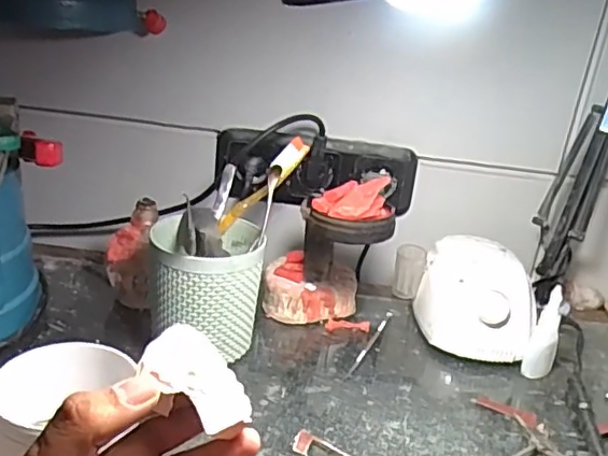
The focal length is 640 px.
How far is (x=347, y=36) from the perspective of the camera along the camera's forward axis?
70.8 centimetres

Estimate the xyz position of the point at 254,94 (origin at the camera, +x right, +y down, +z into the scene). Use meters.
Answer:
(-0.055, -0.150, 0.716)

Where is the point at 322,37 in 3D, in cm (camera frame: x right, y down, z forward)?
(2.0, -21.1, 70.7)

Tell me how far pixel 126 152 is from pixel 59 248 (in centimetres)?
17.4

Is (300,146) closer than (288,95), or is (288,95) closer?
(300,146)

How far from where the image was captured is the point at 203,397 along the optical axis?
0.29 meters

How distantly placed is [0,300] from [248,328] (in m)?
0.21

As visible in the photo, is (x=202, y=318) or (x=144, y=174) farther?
(x=144, y=174)

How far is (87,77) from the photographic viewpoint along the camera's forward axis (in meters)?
0.71

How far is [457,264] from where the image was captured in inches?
25.22

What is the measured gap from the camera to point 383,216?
22.36 inches

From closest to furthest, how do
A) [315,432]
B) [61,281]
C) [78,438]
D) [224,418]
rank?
[78,438], [224,418], [315,432], [61,281]

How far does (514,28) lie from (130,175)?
51.8 centimetres

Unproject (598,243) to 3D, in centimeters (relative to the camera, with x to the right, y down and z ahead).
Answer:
(34.4, 1.8, 75.0)

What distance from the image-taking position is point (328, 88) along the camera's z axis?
72.9cm

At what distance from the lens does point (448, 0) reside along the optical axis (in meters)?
0.69

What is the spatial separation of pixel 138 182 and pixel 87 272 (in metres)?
0.23

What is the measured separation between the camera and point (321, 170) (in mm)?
706

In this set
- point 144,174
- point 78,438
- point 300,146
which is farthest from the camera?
point 144,174

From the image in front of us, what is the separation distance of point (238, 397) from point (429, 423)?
0.897 feet

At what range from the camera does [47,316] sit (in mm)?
599

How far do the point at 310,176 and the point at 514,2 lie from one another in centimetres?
28.1

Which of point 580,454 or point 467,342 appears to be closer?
point 580,454
